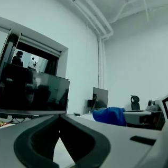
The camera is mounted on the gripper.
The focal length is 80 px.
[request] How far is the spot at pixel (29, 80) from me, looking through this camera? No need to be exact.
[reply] 49 centimetres.
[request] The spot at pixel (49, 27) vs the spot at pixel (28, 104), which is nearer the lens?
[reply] The spot at pixel (28, 104).
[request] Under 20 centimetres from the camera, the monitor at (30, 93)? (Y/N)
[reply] N.
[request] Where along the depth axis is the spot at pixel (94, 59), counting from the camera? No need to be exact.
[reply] 191 centimetres.
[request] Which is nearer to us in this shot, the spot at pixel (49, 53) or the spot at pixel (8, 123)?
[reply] The spot at pixel (8, 123).
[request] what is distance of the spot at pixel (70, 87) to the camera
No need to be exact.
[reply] 120 centimetres.
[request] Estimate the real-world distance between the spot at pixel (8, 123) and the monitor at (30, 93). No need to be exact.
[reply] 31 centimetres.
